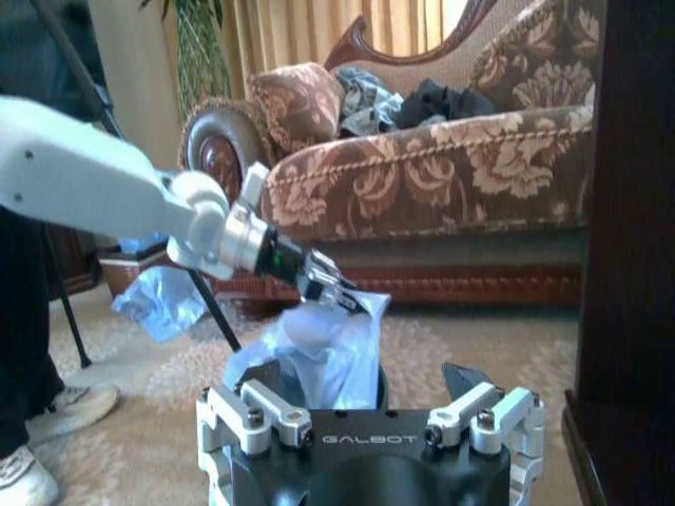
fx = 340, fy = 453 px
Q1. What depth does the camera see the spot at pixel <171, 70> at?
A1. 2.94 m

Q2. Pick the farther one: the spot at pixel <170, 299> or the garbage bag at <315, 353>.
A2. the spot at pixel <170, 299>

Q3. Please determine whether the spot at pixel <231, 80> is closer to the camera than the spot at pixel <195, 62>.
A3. no

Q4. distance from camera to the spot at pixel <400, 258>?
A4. 1.08 m

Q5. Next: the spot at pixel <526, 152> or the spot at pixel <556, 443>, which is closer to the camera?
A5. the spot at pixel <556, 443>

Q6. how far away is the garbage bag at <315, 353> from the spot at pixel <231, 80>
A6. 2.72 m

